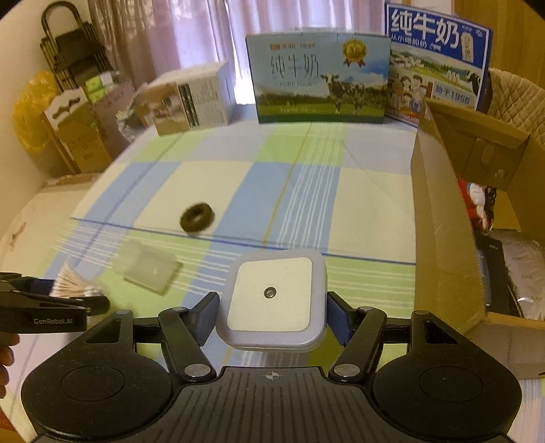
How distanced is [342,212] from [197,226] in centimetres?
19.0

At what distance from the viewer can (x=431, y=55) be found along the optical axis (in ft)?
1.063

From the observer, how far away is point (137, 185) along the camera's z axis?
0.421m

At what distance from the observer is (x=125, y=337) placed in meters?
0.065

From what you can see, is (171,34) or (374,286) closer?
(374,286)

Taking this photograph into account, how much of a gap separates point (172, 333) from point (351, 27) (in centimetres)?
143.7

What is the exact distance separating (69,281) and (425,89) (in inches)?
25.87

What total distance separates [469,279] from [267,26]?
1.461 m

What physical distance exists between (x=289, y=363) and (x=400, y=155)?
15.09 inches

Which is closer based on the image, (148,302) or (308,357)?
(308,357)

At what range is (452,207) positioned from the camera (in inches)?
6.30

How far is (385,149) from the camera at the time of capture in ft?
1.353

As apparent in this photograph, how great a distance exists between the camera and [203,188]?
38.9 centimetres

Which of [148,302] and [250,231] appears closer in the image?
[148,302]

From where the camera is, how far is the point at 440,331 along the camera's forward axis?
70mm

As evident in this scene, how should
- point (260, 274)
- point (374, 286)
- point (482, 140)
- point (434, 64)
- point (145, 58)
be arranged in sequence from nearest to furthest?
point (260, 274) < point (374, 286) < point (482, 140) < point (434, 64) < point (145, 58)

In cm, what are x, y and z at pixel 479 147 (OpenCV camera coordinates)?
(32.6, -13.9, 28.4)

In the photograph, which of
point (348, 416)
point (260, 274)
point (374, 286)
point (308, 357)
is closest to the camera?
point (348, 416)

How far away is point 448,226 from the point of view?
0.545 feet

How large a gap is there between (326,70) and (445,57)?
24.4 centimetres

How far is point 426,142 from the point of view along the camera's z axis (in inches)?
10.17

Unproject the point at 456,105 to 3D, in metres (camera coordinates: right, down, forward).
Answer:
(0.267, -0.189, 0.263)

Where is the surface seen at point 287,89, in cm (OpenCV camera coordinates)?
(3.0, -28.9, 44.4)
